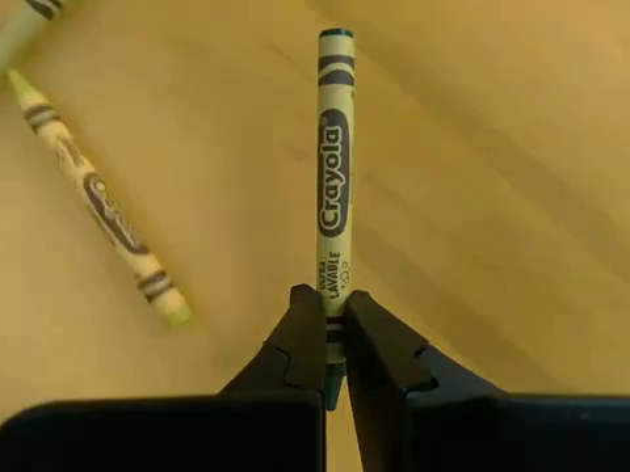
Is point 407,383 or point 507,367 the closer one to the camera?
point 407,383

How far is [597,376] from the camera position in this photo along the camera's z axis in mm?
115

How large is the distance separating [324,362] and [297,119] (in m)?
0.08

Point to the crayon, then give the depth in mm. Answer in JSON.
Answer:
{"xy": [335, 197], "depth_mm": 97}

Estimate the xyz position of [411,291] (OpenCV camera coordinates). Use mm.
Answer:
(27, 15, 119)

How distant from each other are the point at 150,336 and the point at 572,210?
12.5cm

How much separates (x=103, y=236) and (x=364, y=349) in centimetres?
9.0

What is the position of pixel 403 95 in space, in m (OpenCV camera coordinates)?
(0.024, -0.039, 0.118)

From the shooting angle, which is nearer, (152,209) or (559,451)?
(559,451)

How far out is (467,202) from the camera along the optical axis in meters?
0.12

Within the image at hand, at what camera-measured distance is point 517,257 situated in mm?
117

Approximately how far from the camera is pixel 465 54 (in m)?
0.12

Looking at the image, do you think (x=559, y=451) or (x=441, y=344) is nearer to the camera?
(x=559, y=451)

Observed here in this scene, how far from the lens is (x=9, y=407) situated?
5.15 inches

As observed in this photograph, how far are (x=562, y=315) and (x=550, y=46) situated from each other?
0.07 meters

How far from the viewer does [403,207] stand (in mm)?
119

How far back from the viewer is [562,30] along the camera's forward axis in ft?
0.37

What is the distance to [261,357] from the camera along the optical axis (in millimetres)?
69
